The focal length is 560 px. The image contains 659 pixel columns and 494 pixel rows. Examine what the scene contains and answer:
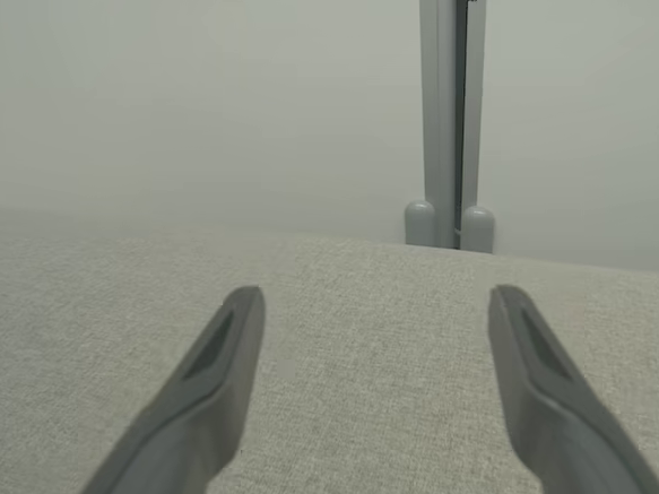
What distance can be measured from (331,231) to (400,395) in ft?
1.757

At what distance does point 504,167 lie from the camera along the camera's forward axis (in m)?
0.631

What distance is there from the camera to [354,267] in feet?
1.167

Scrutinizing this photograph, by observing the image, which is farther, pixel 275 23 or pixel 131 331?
pixel 275 23

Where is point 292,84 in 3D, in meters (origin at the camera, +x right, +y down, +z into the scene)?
(-0.045, -0.196, 0.677)

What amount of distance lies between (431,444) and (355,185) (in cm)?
52.7

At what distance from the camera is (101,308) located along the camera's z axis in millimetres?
331

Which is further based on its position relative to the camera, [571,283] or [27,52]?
[27,52]

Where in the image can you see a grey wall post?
[448, 25]

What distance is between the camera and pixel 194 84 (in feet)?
2.385

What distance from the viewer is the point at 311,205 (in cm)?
76.2

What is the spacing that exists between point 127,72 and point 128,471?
0.774 m

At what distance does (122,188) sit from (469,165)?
532 millimetres

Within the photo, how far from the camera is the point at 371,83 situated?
0.641 m

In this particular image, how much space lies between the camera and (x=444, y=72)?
0.608 metres

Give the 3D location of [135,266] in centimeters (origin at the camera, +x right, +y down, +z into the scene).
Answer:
(-12.9, 1.3, 37.7)

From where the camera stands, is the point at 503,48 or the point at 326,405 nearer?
the point at 326,405

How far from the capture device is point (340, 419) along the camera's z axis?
0.769ft
